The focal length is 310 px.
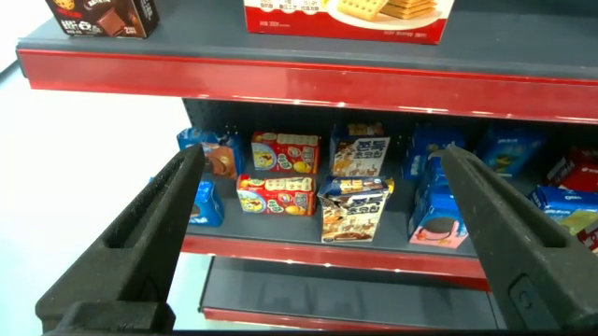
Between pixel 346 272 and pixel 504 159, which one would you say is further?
pixel 346 272

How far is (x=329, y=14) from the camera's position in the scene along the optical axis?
280 millimetres

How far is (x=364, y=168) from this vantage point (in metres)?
0.623

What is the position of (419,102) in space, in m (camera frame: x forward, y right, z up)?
(0.276, 0.111, 0.064)

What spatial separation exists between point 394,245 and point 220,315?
53.6 cm

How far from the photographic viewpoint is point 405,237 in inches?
23.06

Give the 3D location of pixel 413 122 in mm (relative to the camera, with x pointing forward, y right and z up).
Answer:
(657, 251, 107)

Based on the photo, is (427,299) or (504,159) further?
(427,299)

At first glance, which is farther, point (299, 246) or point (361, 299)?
point (361, 299)

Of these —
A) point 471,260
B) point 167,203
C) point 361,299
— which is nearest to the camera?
point 167,203

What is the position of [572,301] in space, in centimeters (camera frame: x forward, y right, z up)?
(6.5, 6.0, -2.9)

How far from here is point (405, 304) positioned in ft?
2.793

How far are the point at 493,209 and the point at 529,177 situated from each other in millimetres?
727

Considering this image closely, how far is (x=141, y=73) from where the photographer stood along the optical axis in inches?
10.13

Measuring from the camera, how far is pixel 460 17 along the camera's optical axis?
33.6 centimetres

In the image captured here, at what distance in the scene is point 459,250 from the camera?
0.569 meters

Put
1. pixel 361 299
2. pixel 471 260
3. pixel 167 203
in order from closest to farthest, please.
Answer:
pixel 167 203 → pixel 471 260 → pixel 361 299

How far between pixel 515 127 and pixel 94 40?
709 millimetres

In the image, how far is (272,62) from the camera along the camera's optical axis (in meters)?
0.261

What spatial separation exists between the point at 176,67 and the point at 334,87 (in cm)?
13.8

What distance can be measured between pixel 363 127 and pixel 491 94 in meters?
0.307

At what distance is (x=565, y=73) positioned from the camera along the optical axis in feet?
0.880

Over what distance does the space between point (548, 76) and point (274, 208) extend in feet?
1.491
